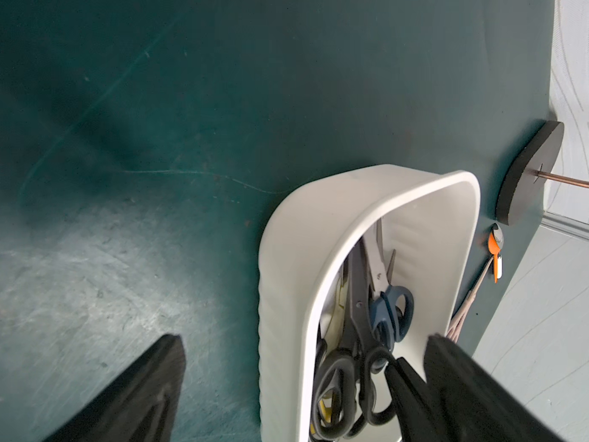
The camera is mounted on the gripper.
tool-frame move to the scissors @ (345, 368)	3 cm right, 11 cm down and 7 cm forward
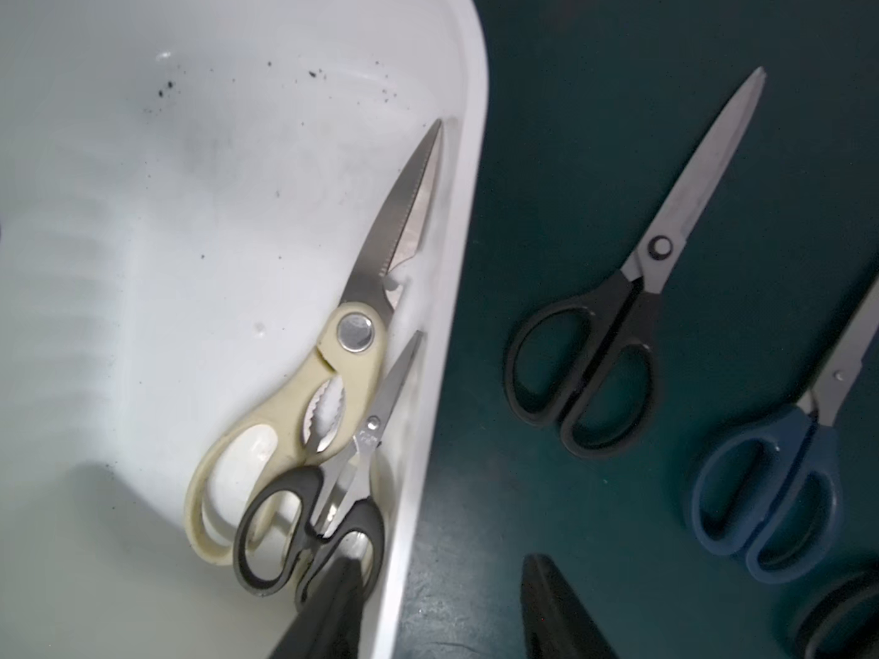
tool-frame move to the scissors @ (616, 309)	8 cm right, 2 cm up and 11 cm forward
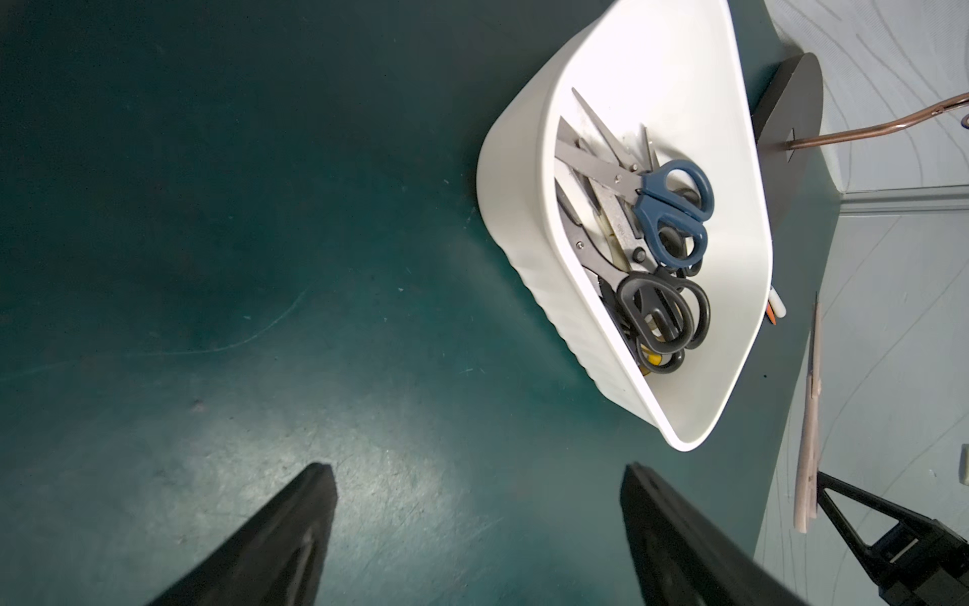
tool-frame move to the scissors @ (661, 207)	11 cm right, 4 cm up and 15 cm forward
